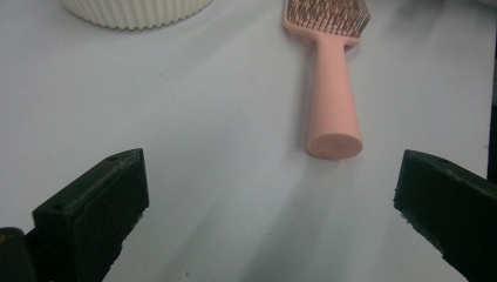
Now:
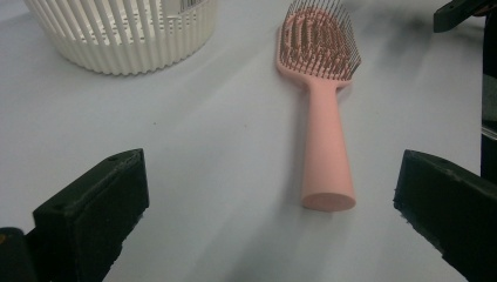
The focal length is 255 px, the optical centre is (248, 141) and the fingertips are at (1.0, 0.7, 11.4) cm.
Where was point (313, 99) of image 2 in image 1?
[321, 54]
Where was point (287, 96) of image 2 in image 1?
[294, 55]
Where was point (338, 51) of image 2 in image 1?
[346, 7]
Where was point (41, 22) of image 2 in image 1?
out of view
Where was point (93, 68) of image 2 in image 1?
[99, 22]
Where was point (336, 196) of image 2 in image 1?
[344, 139]
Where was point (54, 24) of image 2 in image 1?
out of view
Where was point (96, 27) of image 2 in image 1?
out of view
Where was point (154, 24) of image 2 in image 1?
out of view
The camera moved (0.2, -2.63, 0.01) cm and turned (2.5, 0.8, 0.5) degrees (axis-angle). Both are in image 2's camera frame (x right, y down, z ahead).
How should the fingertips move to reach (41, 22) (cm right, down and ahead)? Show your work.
In image 1: out of view, so can't triangulate
Estimated depth ≈ 18.0 cm
Right of the camera ≈ -14.8 cm
Down from the camera ≈ -8.4 cm
From the fingertips = (right, down, depth) − fingertips = (-14.8, -8.4, 18.0) − (1.0, 0.7, 11.4) = (-15.8, -9.1, 6.6) cm
Would closing now pinch that exact spot? no
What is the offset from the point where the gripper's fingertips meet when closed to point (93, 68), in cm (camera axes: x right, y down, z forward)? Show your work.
In image 1: (99, 22)
Lens distortion: small
Corrected for the turn = (99, 22) rotated by (-2.5, -0.8, -0.5) degrees = (96, 36)
Shift in y = 36 − 68 = -32 px
Pixels from centre = 36 − 141 = -105 px
Depth = (focal length × move down − pixels from centre × move ahead) / shift = (255 × (-2.63) − (-105) × 0.01) / (-32) = (-670.65 − (-1.05)) / (-32) = -669.6 / (-32) = 20.9 cm
Right of the camera ≈ -12.9 cm
Down from the camera ≈ -6.0 cm
From the fingertips = (right, down, depth) − fingertips = (-12.9, -6.0, 20.9) − (1.0, 0.7, 11.4) = (-13.9, -6.7, 9.5) cm
Would closing now pinch that exact spot? no
